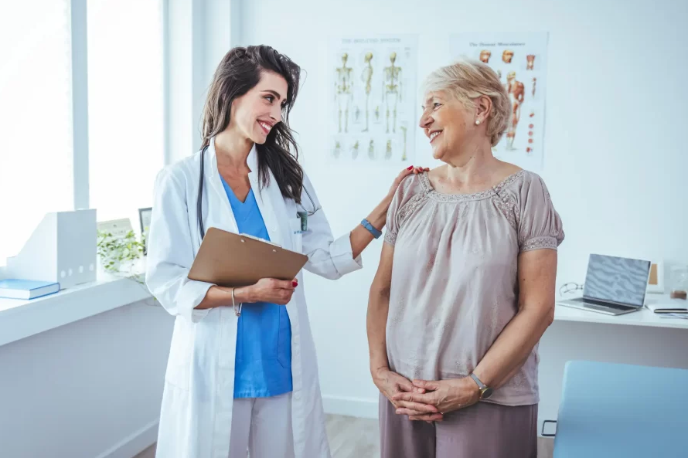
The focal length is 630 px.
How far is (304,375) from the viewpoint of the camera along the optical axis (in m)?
1.79

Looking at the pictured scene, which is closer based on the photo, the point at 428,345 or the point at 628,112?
the point at 428,345

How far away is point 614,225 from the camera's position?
2.94 meters

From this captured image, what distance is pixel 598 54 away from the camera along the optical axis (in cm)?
289

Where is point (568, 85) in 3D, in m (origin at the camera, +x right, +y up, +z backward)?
(1.06, 0.68, -2.95)

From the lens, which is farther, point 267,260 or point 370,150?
point 370,150

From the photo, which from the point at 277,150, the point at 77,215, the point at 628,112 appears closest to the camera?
the point at 277,150

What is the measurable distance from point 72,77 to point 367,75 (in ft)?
4.58

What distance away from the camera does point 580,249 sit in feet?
9.85

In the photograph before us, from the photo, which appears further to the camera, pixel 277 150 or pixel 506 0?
pixel 506 0

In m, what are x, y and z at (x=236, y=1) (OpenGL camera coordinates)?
(-0.57, 1.22, -3.37)

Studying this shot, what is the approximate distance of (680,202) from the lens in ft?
9.37

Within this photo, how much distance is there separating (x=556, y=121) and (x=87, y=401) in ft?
7.86

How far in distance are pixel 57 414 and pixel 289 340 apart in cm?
117

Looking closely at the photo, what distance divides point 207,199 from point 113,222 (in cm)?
125

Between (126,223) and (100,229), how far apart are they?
16 cm

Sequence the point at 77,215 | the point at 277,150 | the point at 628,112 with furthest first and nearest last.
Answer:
1. the point at 628,112
2. the point at 77,215
3. the point at 277,150

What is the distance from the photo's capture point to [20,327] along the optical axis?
211cm

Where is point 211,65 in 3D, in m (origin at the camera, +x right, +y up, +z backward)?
(-0.71, 0.87, -3.37)

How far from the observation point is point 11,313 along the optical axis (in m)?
2.06

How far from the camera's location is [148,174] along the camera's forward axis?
3.19 metres

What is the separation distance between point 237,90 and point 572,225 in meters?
1.89

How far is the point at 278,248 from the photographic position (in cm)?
153
